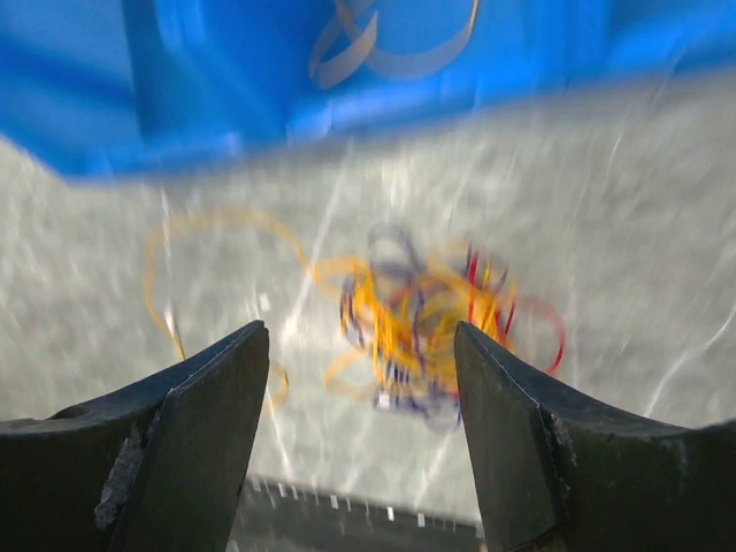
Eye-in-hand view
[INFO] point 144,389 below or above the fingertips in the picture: below
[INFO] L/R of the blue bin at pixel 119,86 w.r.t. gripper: left
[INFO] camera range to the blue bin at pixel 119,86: 32.1 cm
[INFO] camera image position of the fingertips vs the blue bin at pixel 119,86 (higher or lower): lower
